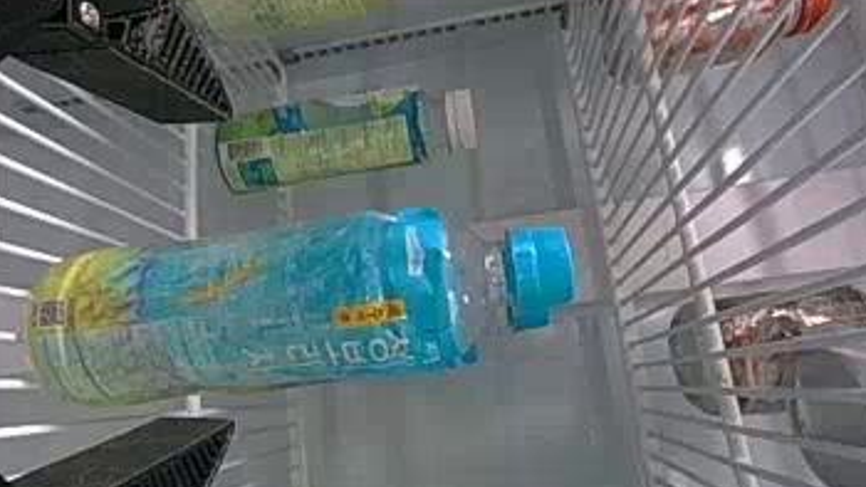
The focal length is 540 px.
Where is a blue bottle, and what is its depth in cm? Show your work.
Pixel: (369, 295)
Edges: (27, 330), (573, 275)
Size in pixels = sqrt((573 - 27)**2 + (330 - 275)**2) = 549 px
Physical size ~ 20.3 cm
Depth = focal length * physical size / size in pixels = 540 * 20.3 / 549 = 20.0 cm
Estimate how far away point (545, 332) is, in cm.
46.8
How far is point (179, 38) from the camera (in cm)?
14.6
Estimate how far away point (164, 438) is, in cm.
14.4
